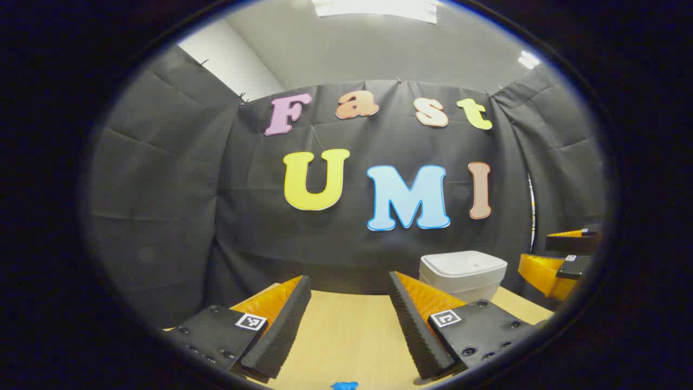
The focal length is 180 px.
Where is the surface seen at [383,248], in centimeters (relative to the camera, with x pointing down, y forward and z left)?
(25.9, 75.9, -18.3)

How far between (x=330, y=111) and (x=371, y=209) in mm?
680

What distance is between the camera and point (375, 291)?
2.437ft

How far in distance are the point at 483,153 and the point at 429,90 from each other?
57.8cm

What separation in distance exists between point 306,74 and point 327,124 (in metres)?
1.49

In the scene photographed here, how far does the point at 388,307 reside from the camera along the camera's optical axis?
0.60m

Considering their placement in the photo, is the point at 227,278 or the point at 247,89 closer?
the point at 227,278

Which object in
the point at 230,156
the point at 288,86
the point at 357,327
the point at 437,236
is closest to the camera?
the point at 357,327

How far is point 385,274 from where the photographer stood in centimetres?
74.4

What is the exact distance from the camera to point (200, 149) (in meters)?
0.78

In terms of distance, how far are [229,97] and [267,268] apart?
148.3cm

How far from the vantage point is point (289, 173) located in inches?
33.81

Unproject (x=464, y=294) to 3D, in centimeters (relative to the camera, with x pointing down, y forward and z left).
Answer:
(26.4, 28.6, -29.5)

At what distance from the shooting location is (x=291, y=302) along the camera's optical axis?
0.10m

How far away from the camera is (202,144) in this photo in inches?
30.97

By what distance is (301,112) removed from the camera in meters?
0.92

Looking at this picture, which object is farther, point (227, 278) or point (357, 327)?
point (227, 278)

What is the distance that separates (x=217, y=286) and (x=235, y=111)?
4.899ft

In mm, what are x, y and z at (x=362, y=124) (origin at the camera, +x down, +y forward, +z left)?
(-456, 849, -98)

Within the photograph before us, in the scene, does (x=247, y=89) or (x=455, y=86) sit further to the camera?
(x=247, y=89)

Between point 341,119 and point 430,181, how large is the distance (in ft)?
1.97

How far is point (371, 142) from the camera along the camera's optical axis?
0.83 m

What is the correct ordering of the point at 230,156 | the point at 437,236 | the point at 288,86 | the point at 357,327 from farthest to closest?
the point at 288,86 → the point at 230,156 → the point at 437,236 → the point at 357,327
